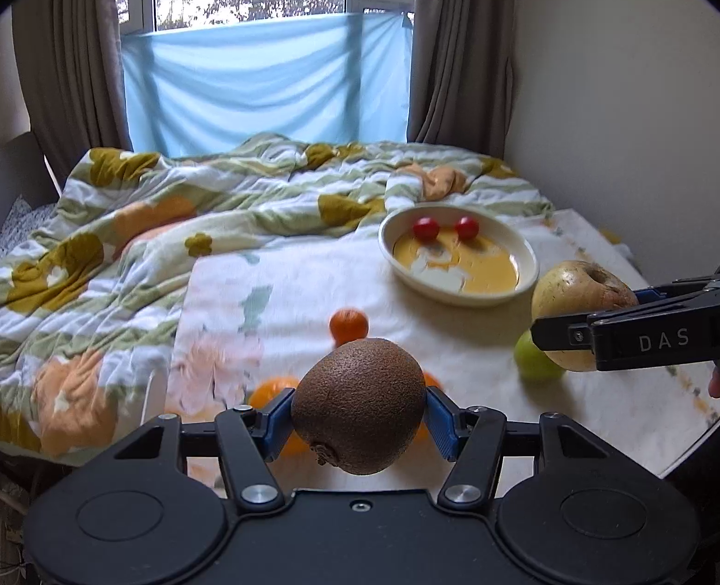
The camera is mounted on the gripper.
Question: From the camera's point of view, which is nearer: pixel column 265, row 102 or the brown kiwi at column 360, row 405?
Answer: the brown kiwi at column 360, row 405

Question: camera distance: pixel column 468, row 54 less than pixel column 436, row 249?
Answer: no

Question: Say whether pixel column 468, row 158 is located less than 60 centimetres from the camera that shot this.
Answer: no

Question: Which of pixel column 564, row 93 and pixel column 330, row 43 is at the front, depth-wise?
Answer: pixel column 564, row 93

Question: Camera distance of pixel column 460, row 106?
Answer: about 136 centimetres

